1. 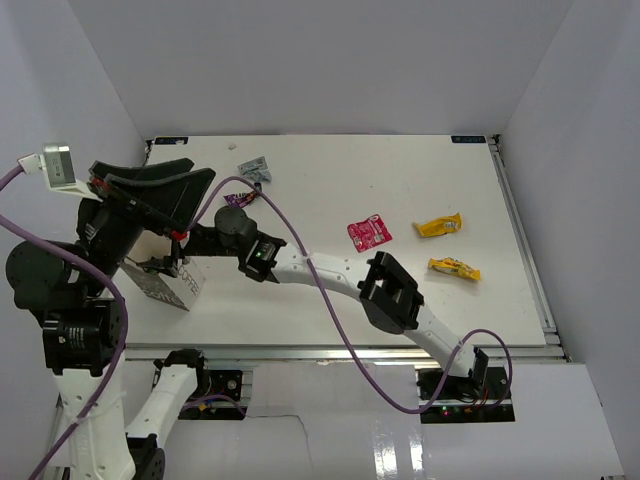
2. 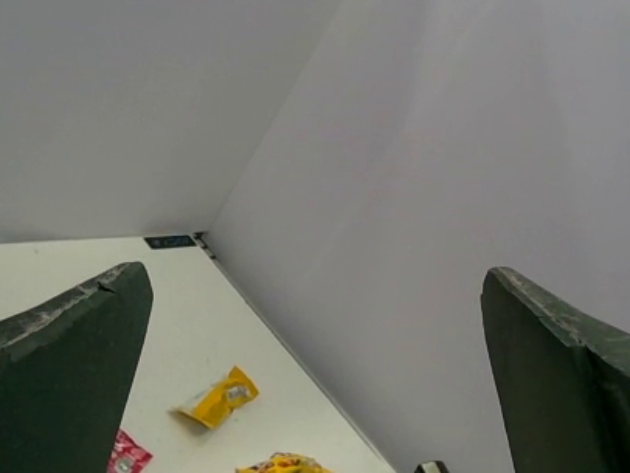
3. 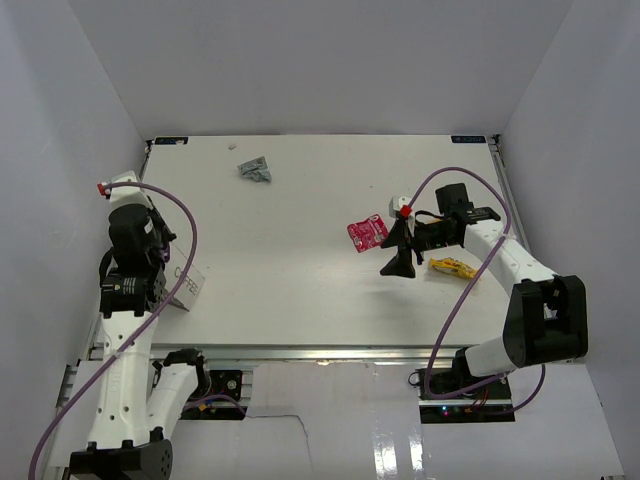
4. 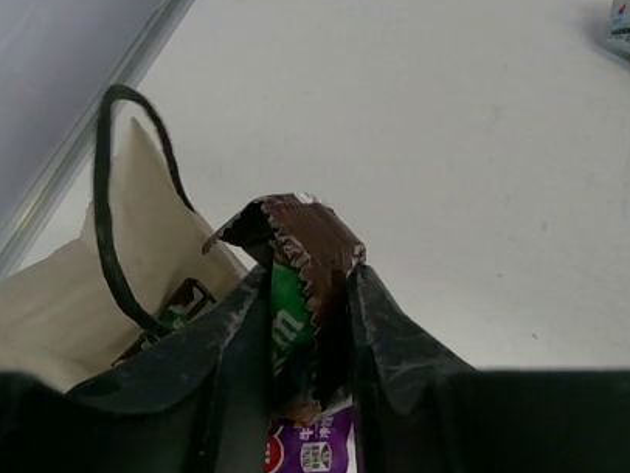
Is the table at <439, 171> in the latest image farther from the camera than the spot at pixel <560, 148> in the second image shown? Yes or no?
No

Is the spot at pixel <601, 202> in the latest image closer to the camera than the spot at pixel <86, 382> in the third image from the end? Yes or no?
No

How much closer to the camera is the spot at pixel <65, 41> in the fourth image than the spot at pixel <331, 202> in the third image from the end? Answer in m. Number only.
0.634

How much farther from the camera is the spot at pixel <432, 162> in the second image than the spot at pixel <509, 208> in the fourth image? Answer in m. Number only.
0.500

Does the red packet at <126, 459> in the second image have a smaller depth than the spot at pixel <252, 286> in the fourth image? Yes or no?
No

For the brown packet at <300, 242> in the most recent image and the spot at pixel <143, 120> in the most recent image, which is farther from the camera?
spot at pixel <143, 120> in the most recent image

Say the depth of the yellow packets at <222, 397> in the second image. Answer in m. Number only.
0.862

